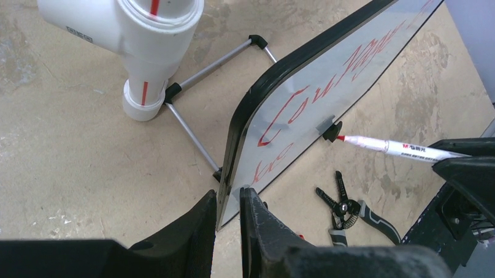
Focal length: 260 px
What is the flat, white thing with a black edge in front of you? It is a whiteboard.
How far past the fingertips, in the pointing direction, is the marker seen at (392,147)? (Unit: inches) Number only. 1.4
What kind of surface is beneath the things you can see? A tan, speckled hard floor
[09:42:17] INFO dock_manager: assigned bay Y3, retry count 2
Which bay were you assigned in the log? Y3
Which way should the end effector shift to line up with the marker seen at (392,147), left or right? right
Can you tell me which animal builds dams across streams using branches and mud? Beavers build dams across streams using branches and mud.
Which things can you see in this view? Whiteboard, marker, hand tools, white pipes, black grippers
